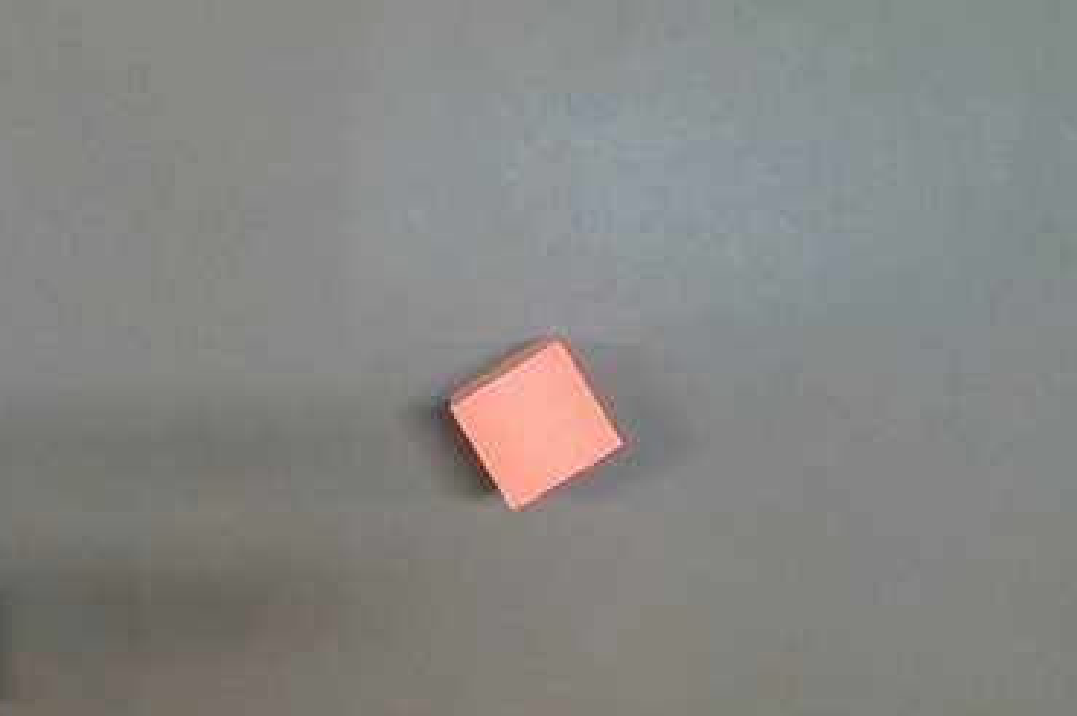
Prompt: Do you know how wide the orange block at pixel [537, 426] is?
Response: It measures about 6.3 cm.

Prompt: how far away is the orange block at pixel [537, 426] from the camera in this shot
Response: I'd estimate 54.2 cm.

